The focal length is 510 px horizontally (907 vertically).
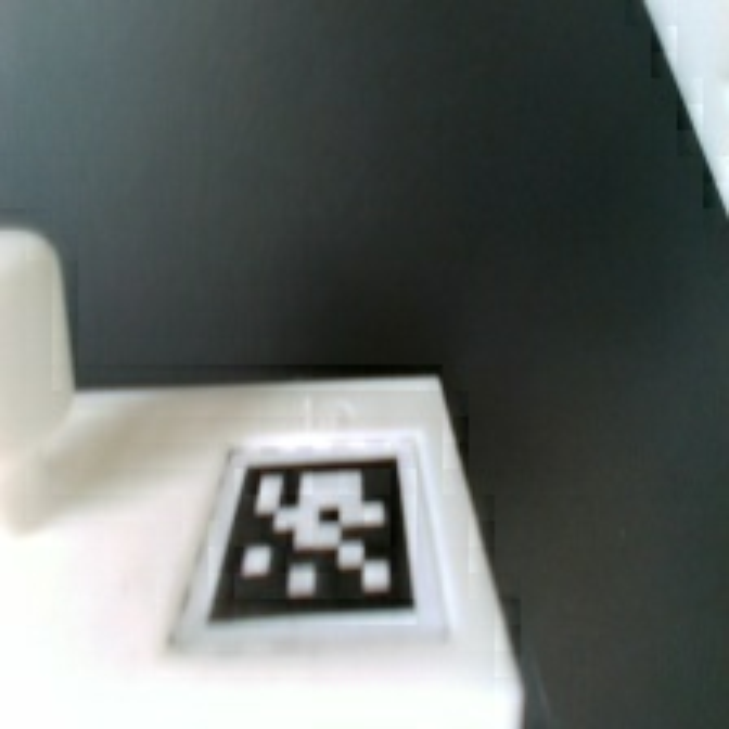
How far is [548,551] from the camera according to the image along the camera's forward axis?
0.109 m

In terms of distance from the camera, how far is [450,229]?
99mm

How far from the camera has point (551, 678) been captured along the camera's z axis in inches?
4.45

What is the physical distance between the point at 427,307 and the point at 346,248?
0.017 meters

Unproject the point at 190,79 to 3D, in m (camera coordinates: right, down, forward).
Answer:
(-0.033, -0.029, 0.095)

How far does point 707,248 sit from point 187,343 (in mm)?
102

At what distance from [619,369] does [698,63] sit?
3.4cm

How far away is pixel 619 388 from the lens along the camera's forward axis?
103 millimetres

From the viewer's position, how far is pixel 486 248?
99 millimetres

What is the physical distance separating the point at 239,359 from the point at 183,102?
29mm

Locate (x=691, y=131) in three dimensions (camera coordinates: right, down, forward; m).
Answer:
(0.060, -0.024, 0.096)

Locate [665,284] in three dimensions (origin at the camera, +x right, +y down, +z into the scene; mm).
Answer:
(57, -8, 100)

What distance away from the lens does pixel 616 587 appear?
11.0 centimetres

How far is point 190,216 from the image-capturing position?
98 mm

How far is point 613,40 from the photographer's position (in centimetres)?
9.3

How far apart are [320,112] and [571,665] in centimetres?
8.4

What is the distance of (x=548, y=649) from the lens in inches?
4.41
